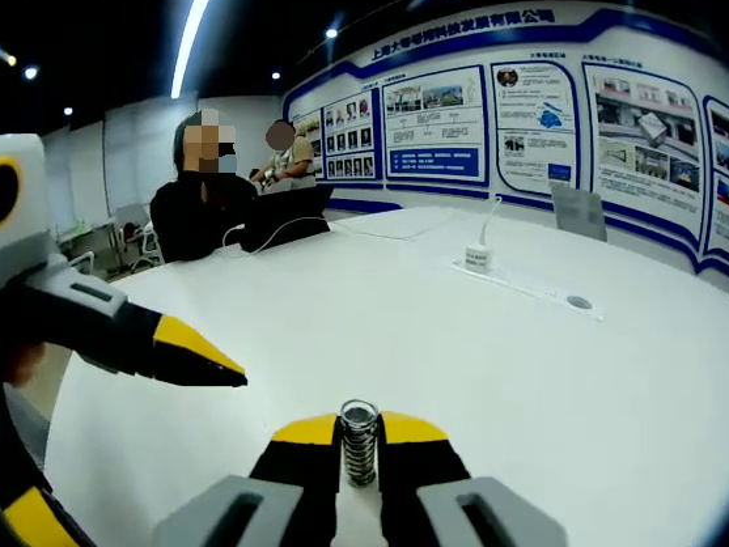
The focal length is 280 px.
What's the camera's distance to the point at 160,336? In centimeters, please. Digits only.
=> 9.0
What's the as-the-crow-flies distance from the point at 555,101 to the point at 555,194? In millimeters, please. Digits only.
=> 1026
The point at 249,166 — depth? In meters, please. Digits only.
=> 4.152
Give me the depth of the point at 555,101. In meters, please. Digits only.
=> 1.301
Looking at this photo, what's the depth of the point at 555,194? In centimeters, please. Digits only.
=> 100.2
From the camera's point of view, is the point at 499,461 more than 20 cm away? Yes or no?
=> no
